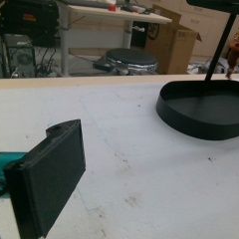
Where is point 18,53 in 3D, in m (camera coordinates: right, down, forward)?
(-0.663, -0.443, 1.574)

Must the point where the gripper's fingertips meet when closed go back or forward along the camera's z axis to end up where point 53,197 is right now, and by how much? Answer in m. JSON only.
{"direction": "back", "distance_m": 0.036}

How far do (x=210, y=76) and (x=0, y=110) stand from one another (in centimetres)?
37.3

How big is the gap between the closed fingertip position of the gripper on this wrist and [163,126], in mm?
231

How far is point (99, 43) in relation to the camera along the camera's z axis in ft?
6.922

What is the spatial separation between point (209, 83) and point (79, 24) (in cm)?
195.0

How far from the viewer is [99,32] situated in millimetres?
2062

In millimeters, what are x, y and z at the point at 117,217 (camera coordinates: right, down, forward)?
(-1, 89, 199)

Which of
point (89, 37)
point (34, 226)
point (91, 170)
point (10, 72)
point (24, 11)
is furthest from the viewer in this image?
point (24, 11)

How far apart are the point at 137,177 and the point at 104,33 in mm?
2045

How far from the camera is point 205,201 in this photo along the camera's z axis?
0.219 meters

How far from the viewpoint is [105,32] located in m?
2.096

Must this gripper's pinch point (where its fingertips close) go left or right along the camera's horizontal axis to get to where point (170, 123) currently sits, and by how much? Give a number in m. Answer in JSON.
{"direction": "right", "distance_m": 0.052}

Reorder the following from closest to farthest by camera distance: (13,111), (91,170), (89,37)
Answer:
(91,170)
(13,111)
(89,37)

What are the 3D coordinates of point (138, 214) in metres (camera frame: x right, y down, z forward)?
(0.018, 0.089, 0.203)

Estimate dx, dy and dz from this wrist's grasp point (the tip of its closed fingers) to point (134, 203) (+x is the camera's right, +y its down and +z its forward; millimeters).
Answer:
(-13, 75, 102)

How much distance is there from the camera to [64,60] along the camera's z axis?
187.5cm

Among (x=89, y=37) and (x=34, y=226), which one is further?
(x=89, y=37)

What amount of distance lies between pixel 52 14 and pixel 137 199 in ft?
8.934

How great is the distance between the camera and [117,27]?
7.172ft

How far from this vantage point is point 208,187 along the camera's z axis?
23.5 centimetres

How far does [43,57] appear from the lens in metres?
2.310

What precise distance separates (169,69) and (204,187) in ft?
7.621

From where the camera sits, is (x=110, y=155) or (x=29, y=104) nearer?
(x=110, y=155)

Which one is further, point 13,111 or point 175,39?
point 175,39

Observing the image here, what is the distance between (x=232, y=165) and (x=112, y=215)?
17.4 cm

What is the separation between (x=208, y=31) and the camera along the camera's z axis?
9.134 ft
